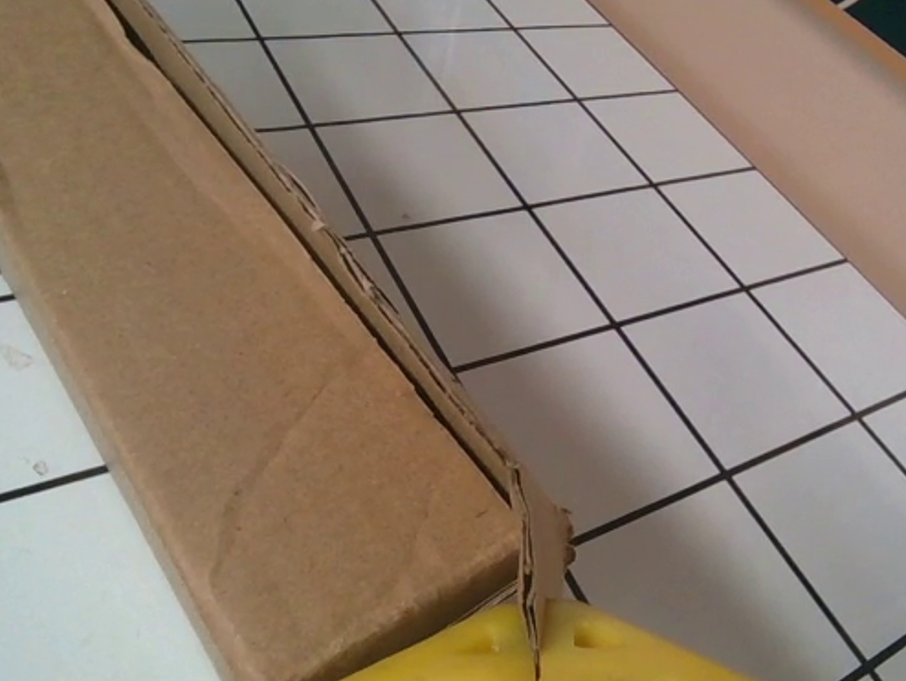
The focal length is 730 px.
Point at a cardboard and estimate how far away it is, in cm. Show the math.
Location: (327, 500)
Opposite edges: (66, 383), (332, 238)
Span in pixels = sqrt((332 - 66)**2 + (383 - 238)**2) = 303 px
Real span ~ 5.1 cm
Depth = focal length * real span / span in pixels = 730 * 5.1 / 303 = 12.3 cm
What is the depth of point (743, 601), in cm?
30.8
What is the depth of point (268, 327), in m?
0.129
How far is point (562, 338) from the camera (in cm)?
37.8
